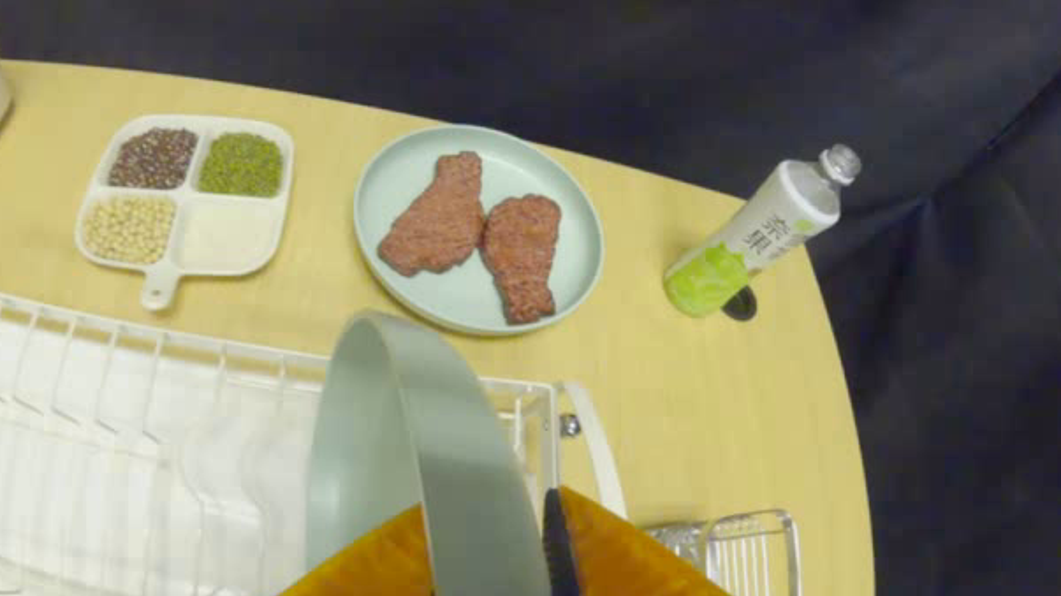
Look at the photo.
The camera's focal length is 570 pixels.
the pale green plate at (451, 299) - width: 21.2 centimeters
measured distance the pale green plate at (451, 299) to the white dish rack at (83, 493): 31.6 centimeters
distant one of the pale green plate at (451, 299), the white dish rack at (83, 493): the pale green plate
